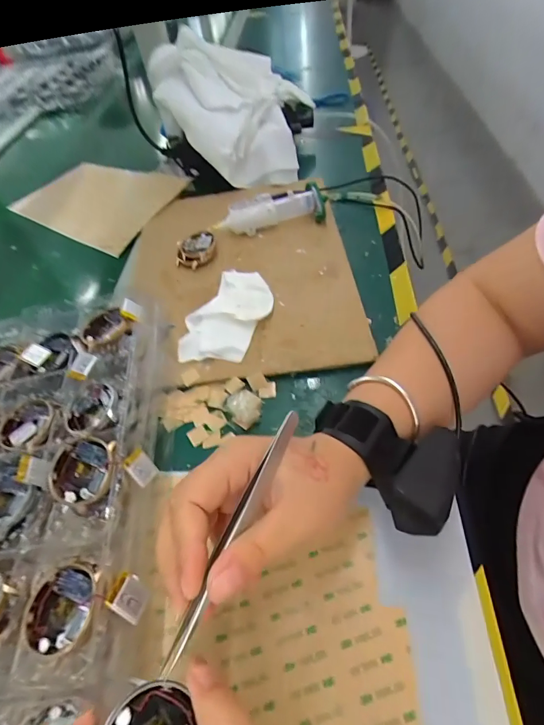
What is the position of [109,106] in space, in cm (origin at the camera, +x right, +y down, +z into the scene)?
(-45.3, -71.3, 106.9)

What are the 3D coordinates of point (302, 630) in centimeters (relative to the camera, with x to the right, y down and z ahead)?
(1.9, 16.5, 23.7)

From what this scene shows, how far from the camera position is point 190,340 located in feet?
1.23

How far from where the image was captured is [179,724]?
0.545ft

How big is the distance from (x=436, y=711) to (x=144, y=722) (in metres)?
0.15

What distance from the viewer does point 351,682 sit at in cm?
21.8

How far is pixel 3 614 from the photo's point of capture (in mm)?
226

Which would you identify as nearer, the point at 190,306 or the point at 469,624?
the point at 469,624

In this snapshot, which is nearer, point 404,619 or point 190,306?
point 404,619

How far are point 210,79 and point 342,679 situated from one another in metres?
0.69

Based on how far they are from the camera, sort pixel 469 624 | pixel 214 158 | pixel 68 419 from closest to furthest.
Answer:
1. pixel 469 624
2. pixel 68 419
3. pixel 214 158

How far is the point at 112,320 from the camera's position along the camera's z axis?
1.142 ft

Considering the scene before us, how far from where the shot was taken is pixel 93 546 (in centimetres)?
24.3

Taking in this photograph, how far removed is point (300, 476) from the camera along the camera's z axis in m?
0.20

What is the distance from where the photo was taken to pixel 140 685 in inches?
6.49

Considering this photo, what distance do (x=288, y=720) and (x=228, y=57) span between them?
76.5 centimetres

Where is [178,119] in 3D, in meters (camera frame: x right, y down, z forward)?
(-0.136, -0.351, 0.555)

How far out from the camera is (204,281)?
1.425 feet

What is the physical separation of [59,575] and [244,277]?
0.30m

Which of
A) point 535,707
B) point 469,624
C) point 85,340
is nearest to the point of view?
point 469,624

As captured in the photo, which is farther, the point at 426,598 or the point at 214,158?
the point at 214,158

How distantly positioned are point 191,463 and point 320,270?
0.25 meters

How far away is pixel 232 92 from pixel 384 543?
61.7 cm
